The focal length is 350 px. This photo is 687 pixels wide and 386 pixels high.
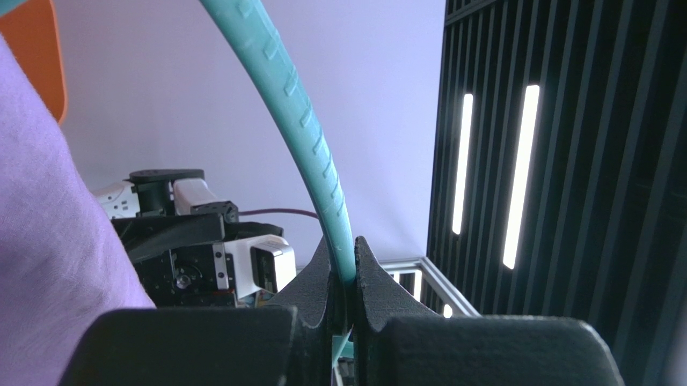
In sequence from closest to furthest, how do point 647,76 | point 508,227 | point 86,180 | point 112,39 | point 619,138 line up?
point 112,39, point 86,180, point 647,76, point 619,138, point 508,227

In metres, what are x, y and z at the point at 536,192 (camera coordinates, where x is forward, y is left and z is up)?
(2.194, -1.194, 0.028)

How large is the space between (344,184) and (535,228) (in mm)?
1855

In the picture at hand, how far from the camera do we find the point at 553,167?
6.577 ft

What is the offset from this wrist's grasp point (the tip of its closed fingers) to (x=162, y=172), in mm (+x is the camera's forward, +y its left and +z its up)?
(435, 313, 59)

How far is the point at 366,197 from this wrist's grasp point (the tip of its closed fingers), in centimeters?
72.8

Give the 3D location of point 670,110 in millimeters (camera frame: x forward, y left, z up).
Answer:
(1507, -1406, 378)

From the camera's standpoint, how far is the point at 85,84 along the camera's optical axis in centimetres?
69.2

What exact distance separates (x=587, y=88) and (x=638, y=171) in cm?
48.7

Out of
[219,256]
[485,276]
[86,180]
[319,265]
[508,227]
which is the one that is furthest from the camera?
[485,276]

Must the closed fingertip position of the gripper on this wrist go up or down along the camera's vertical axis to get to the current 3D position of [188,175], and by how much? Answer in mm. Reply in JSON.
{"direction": "up", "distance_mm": 55}

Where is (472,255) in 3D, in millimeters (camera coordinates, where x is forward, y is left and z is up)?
(2947, -1052, -504)

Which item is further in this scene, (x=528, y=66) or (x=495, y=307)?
(x=495, y=307)

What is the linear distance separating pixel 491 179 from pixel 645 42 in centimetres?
121.9

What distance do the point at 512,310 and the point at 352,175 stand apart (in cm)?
204.4

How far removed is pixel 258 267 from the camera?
0.334 meters

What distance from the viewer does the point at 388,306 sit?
77 millimetres

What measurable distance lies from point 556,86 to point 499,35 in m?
0.732

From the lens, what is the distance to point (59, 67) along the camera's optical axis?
60.7 cm

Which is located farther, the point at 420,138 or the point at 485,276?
the point at 485,276

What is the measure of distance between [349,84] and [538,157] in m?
1.769

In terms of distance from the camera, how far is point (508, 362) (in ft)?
0.101

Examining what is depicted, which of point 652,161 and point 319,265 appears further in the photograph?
point 652,161

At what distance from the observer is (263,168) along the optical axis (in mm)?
806

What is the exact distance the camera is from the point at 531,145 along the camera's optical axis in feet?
6.990

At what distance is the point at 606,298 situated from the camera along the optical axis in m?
1.719

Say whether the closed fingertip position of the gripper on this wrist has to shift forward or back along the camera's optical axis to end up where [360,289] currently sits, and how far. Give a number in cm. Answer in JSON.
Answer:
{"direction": "back", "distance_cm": 5.9}
